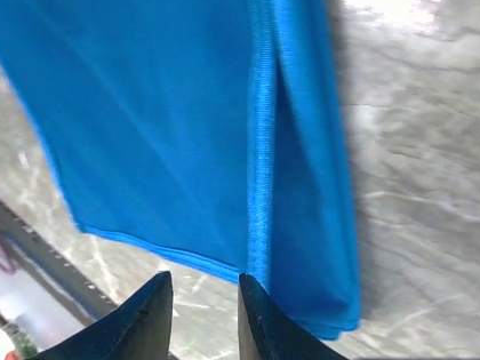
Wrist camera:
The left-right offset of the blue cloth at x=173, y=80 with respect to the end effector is 15 mm left.
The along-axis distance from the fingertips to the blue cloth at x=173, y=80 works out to 89 mm.
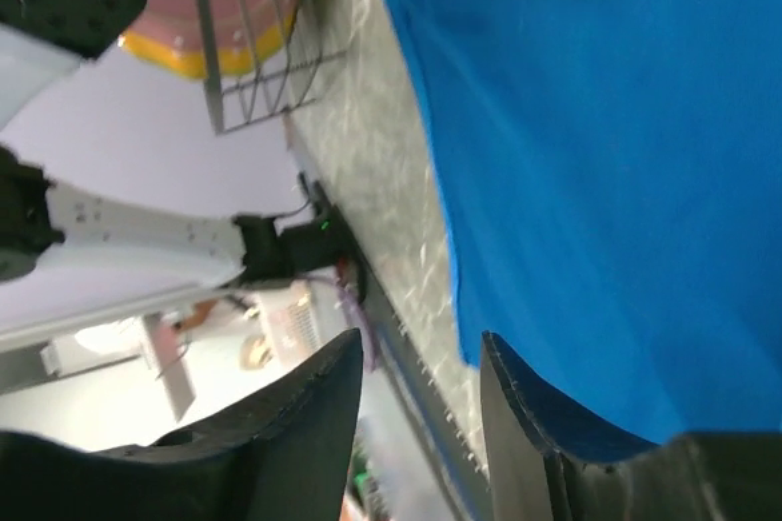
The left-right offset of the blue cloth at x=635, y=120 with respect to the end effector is 67 mm right.
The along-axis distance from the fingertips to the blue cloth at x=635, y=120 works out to 63 mm.
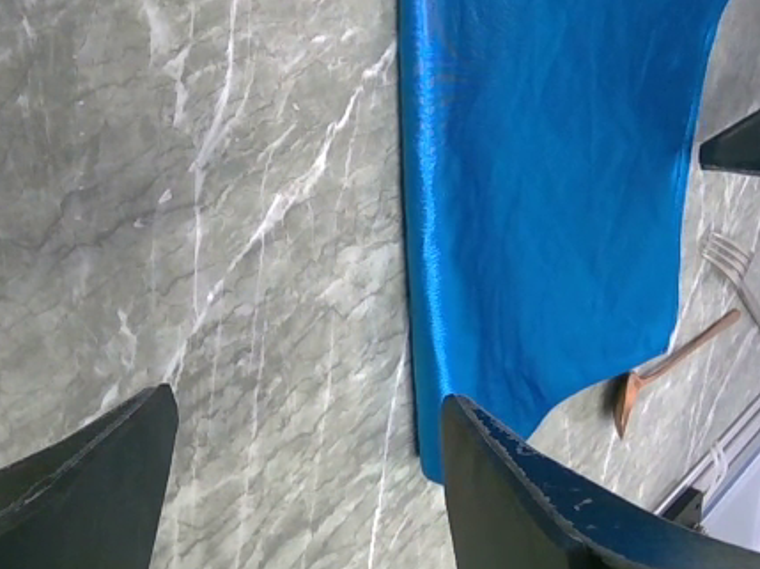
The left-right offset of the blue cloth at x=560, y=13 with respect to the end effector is 103 mm right.
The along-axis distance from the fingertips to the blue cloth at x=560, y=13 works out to 218 mm.
